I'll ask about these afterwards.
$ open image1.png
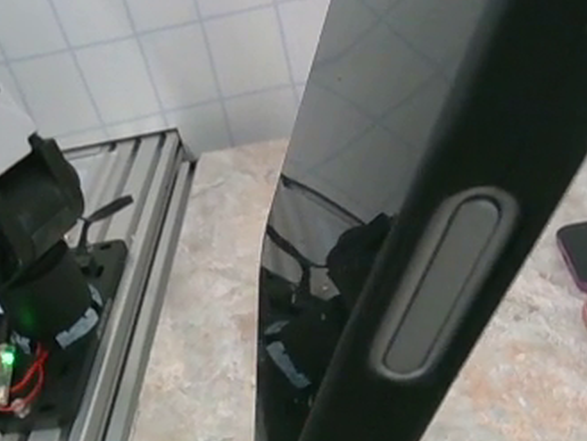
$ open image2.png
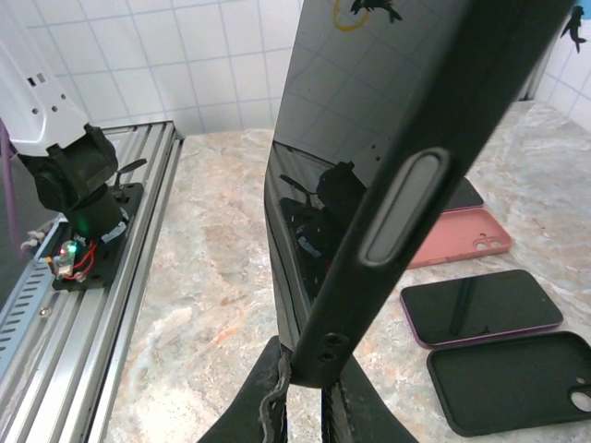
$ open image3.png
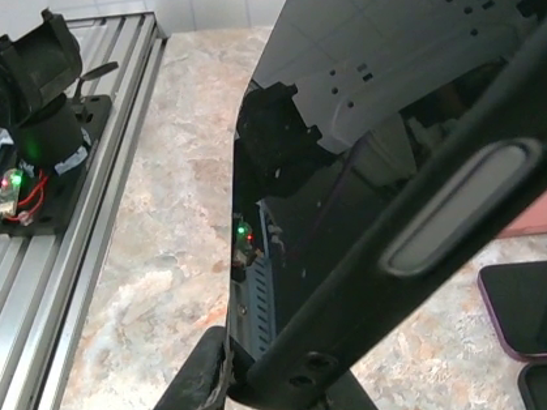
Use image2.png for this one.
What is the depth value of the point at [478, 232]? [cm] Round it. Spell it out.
forty-four centimetres
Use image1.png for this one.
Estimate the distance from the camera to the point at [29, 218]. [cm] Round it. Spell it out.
forty-four centimetres
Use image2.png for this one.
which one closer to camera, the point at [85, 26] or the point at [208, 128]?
the point at [85, 26]
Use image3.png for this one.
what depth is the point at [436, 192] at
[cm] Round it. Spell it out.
five centimetres
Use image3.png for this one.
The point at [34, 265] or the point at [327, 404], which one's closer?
the point at [327, 404]
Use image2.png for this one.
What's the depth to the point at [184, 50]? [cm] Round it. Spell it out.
sixty-four centimetres
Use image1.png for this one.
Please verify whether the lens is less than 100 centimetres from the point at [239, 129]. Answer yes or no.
yes
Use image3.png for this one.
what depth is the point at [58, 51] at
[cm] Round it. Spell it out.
forty-one centimetres
